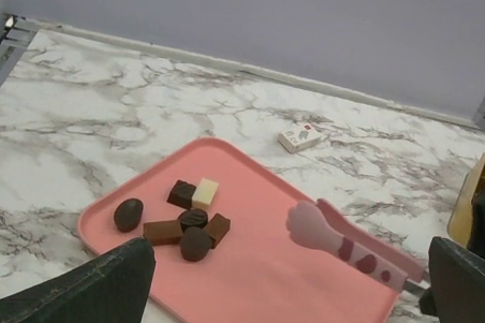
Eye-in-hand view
Q: right shift needed to reach the small white block @ x=202, y=199? Yes or no?
A: No
Q: Figure out whether the chocolate @ x=195, y=243 lies left or right of the hand.
A: Left
Q: Say whether the pink tray @ x=272, y=298 is left of the gripper. Yes or no?
A: Yes
Q: What depth would a depth sensor at the camera report for the pink tray @ x=272, y=298?
A: 0.467m
Q: Depth to the small white block @ x=202, y=199, please.
A: 0.508m
Q: By how much should the gripper move forward to bring its tips level with the chocolate @ x=195, y=243?
A: 0.174m
